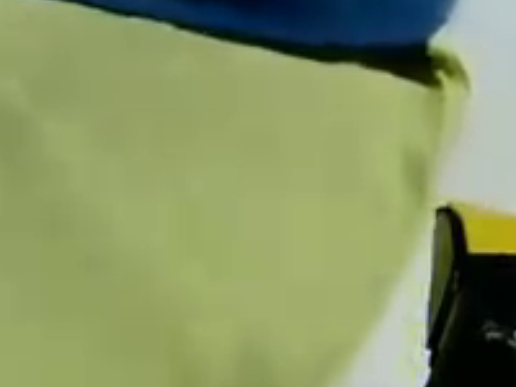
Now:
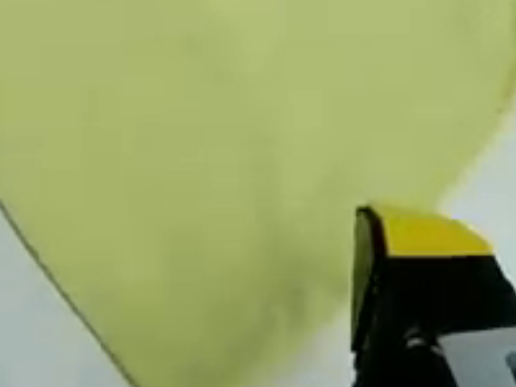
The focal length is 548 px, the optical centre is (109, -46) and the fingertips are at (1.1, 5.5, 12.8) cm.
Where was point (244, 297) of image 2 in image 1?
out of view
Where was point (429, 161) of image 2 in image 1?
[340, 317]
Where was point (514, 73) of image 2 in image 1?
[409, 218]
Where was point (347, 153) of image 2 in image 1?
[259, 332]
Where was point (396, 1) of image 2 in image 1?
[283, 183]
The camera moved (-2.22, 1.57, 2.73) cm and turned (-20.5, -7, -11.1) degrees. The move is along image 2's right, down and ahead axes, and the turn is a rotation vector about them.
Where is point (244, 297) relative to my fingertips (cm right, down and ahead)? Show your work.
Match in image 1: out of view, so can't triangulate
Depth by eye: about 12.1 cm
Right of the camera: about 3.5 cm
Down from the camera: about 9.0 cm
From the fingertips = (right, down, depth) - fingertips = (3.5, 9.0, 12.1) - (1.1, 5.5, 12.8) = (2.4, 3.5, -0.7) cm
If I closed now, would that point be between the fingertips? no
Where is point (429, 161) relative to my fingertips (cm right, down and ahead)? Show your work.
Match in image 1: (340, 317)
Lens distortion: too large to triangulate
Depth by eye: about 13.6 cm
Right of the camera: about 9.6 cm
Down from the camera: about 6.2 cm
From the fingertips = (right, down, depth) - fingertips = (9.6, 6.2, 13.6) - (1.1, 5.5, 12.8) = (8.5, 0.7, 0.8) cm
If I closed now, would that point be between the fingertips? no
